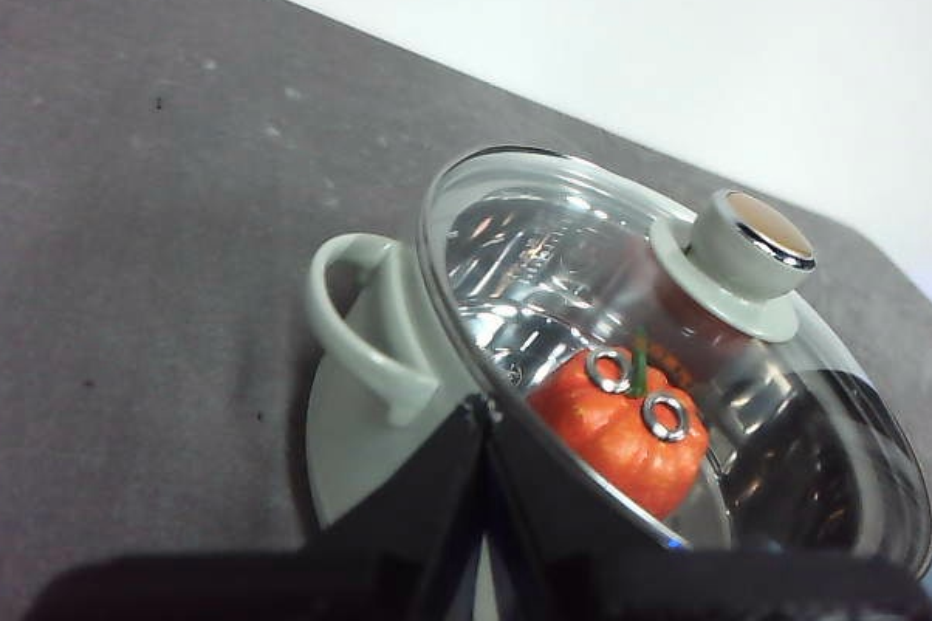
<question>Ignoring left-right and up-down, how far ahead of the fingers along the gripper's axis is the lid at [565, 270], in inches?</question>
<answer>9.6 inches.</answer>
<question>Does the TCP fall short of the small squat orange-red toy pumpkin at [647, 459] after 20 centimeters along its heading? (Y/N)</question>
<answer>N.</answer>
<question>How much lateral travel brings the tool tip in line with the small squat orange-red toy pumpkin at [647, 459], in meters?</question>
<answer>0.067 meters to the right.</answer>
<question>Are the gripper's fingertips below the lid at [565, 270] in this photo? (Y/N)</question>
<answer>Y.</answer>
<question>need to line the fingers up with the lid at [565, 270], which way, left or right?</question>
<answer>Right.</answer>
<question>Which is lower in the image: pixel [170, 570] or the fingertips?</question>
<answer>Pixel [170, 570].</answer>
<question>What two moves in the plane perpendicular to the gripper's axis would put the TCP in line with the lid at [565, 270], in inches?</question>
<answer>1.8 inches to the right; 2.4 inches down.</answer>
